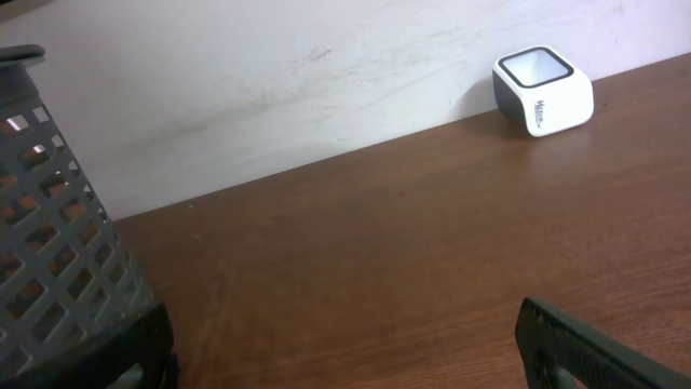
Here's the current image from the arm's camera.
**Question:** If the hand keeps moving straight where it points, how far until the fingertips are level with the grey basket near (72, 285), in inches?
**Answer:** Approx. 5.3in.

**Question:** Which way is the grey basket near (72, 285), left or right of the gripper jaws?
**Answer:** It's left for the grey basket near (72, 285).

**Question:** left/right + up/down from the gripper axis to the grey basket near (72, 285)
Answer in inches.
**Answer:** The gripper should go 8.2in left and 4.2in down.

